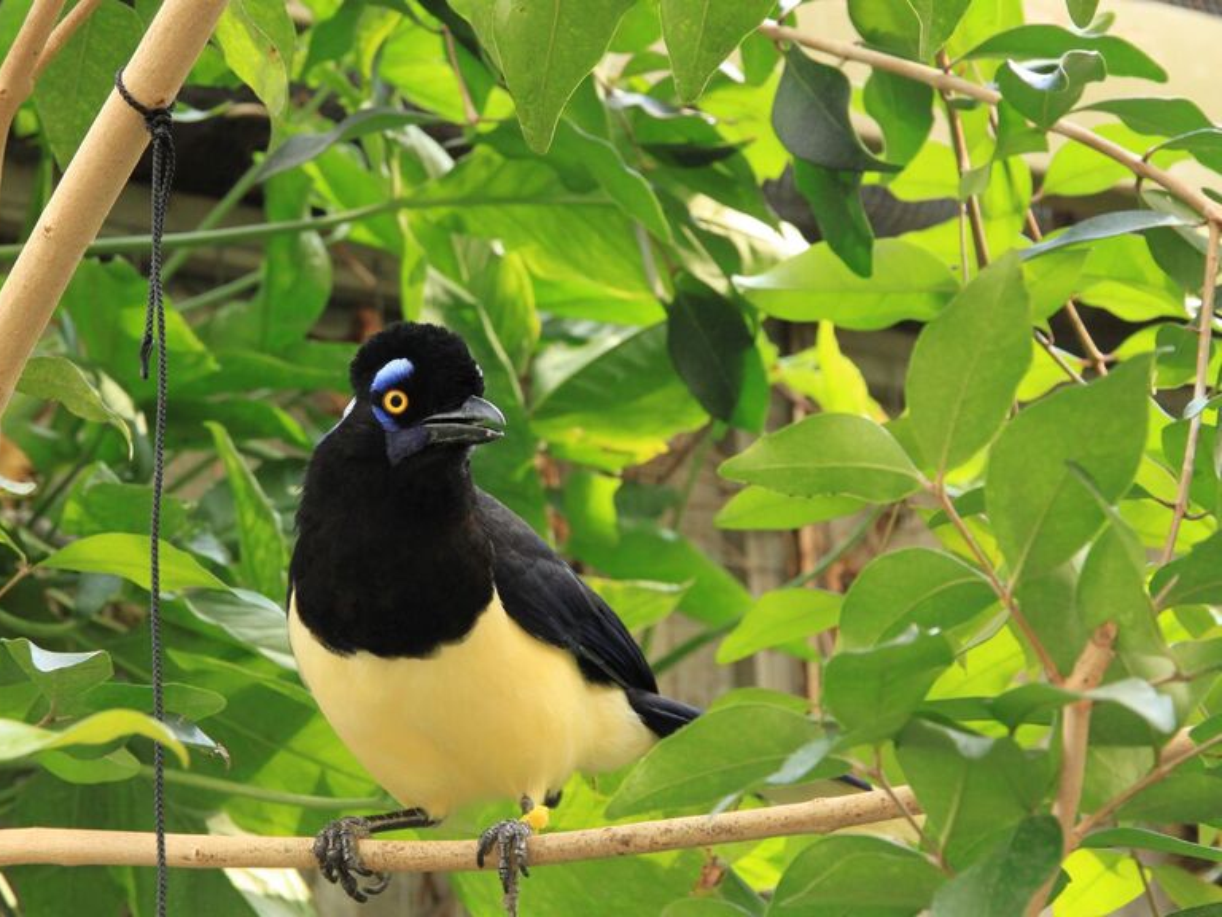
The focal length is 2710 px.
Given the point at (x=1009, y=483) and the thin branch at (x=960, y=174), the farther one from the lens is the thin branch at (x=960, y=174).
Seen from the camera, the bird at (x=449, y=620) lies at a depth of 40.3 in.
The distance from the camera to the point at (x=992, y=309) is 29.8 in.
